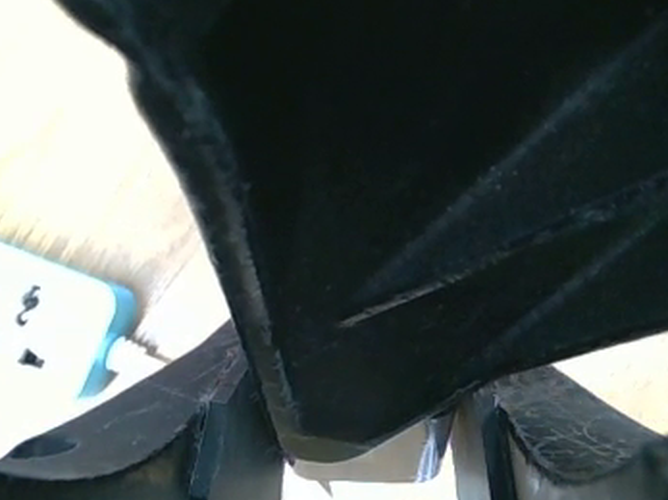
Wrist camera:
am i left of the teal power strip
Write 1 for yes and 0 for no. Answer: 0
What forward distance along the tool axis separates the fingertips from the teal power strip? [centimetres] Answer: 6.4 cm
